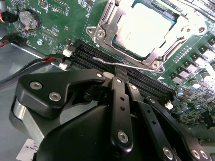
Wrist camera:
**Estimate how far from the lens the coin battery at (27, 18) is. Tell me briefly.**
It's 0.14 meters away.

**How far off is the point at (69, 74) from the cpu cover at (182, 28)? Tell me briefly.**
They're about 0.11 meters apart.

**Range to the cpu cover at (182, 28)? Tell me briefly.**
Looks like 0.12 meters.

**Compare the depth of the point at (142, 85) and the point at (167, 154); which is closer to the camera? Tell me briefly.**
That would be the point at (167, 154).

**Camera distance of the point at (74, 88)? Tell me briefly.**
Roughly 0.10 meters.

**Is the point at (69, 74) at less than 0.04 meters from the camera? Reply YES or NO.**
NO

